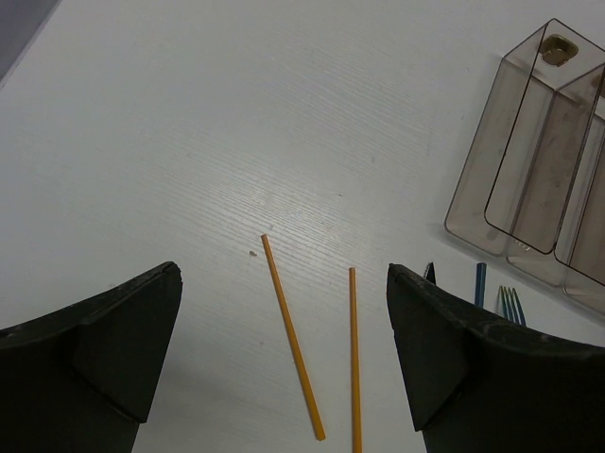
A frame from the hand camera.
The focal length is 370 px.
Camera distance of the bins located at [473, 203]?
39.1 centimetres
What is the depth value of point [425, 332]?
10.3 centimetres
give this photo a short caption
thin sticks, utensils and a clear container on a white table
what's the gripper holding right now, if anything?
nothing, its jaws are open
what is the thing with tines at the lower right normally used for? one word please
eating
